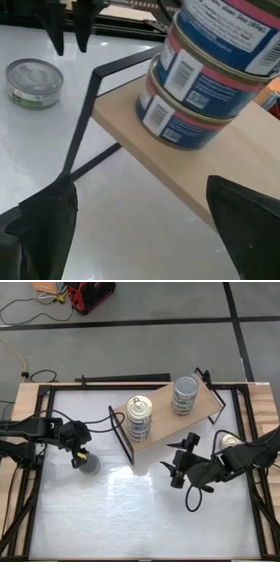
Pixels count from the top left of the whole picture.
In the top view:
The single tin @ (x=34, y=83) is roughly 86 mm across.
